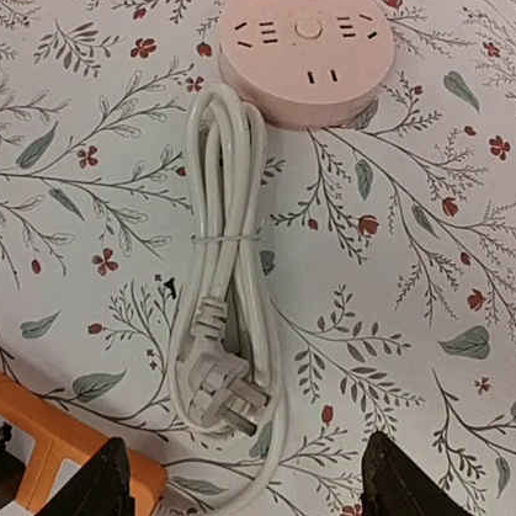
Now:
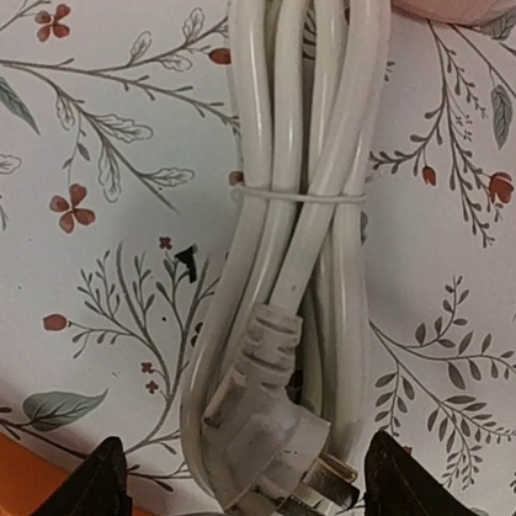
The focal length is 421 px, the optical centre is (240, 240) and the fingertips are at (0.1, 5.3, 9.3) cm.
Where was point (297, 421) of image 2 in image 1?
[225, 356]
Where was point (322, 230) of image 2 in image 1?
[232, 254]
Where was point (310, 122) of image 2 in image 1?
[224, 200]
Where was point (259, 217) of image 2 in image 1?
[201, 253]
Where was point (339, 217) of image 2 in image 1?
[241, 246]
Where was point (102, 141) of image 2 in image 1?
[120, 223]
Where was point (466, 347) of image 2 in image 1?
[358, 332]
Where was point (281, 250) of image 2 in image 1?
[213, 268]
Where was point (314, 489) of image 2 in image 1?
[238, 396]
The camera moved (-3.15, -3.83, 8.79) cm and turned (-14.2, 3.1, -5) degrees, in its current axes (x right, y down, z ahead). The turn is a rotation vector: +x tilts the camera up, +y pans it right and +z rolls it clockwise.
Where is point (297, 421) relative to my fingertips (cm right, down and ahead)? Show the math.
In image 1: (225, 356)
Lens distortion: significant, but it mostly cancels in the depth
Corrected for the turn = (225, 356) rotated by (14.2, -3.1, 5) degrees = (198, 247)
Shift in y = 247 - 421 = -174 px
Pixels from centre = 247 - 240 = 7 px
Depth = (focal length · move down - pixels from centre · move ahead) / shift = (421 · (-3.83) - 7 · 8.79) / (-174) = (-1612.43 - 61.53) / (-174) = -1673.96 / (-174) = 9.6 cm
Right of the camera ≈ 1.4 cm
Down from the camera ≈ 4.4 cm
From the fingertips = (right, down, depth) - fingertips = (1.4, 4.4, 9.6) - (0.1, 5.3, 9.3) = (1.3, -0.9, 0.3) cm
Between the fingers? maybe
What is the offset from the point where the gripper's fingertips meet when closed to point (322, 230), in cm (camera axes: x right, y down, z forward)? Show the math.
In image 1: (232, 254)
Lens distortion: small
Corrected for the turn = (232, 254) rotated by (14.2, -3.1, 5) degrees = (212, 146)
Shift in x = 212 - 322 = -110 px
Pixels from centre = 212 - 240 = -28 px
Depth = (focal length · move right - pixels from centre · move ahead) / shift = (421 · (-3.15) - (-28) · 8.79) / (-110) = (-1326.15 - (-246.12)) / (-110) = -1080.03 / (-110) = 9.8 cm
Right of the camera = (x - centre x) · depth / focal length = (322 - 240) · 9.8 / 421 = 1.9 cm
Down from the camera = (y - centre y) · depth / focal length = (230 - 240) · 9.8 / 421 = -0.2 cm
From the fingertips = (right, down, depth) - fingertips = (1.9, -0.2, 9.8) - (0.1, 5.3, 9.3) = (1.8, -5.5, 0.5) cm
Between the fingers? no
